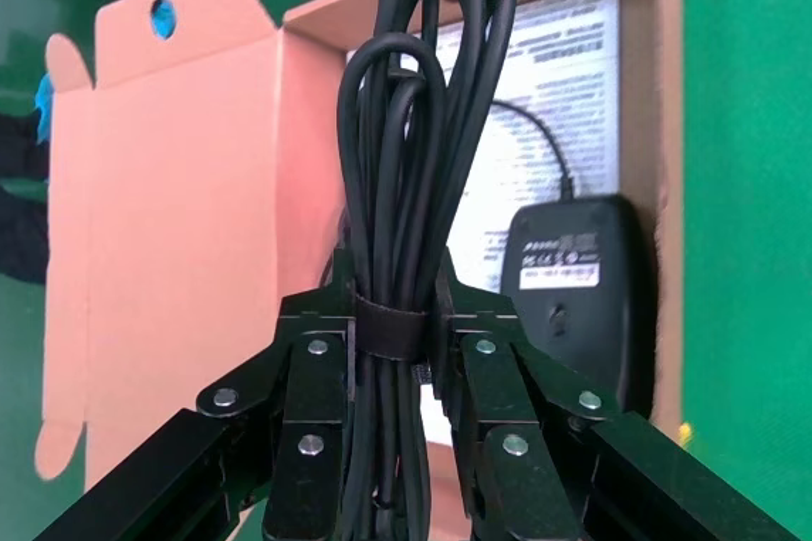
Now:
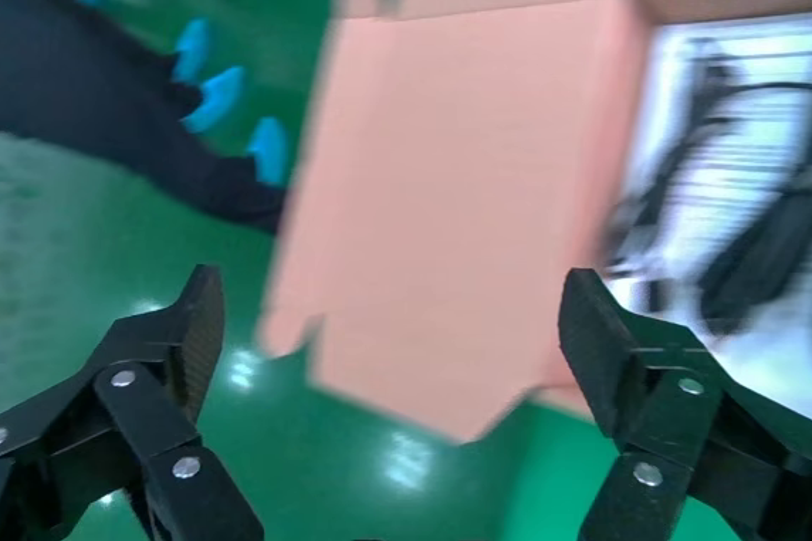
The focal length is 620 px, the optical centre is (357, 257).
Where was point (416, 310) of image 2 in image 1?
hidden
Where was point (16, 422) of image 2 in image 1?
on the gripper
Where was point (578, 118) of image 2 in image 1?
hidden
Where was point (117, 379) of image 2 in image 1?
on the gripper
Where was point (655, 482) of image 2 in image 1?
on the gripper
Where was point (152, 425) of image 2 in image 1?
on the gripper
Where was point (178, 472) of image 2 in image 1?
on the gripper
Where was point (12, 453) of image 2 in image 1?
on the gripper
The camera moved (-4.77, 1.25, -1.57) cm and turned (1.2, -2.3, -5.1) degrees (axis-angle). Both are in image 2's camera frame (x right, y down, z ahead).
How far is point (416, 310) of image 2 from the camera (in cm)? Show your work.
Same point in image 1: hidden, so can't triangulate
Depth by eye ≈ 34.7 cm
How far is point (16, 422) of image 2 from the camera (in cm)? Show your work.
Same point in image 1: it moves with the camera, so can't triangulate
Depth by eye ≈ 10.3 cm
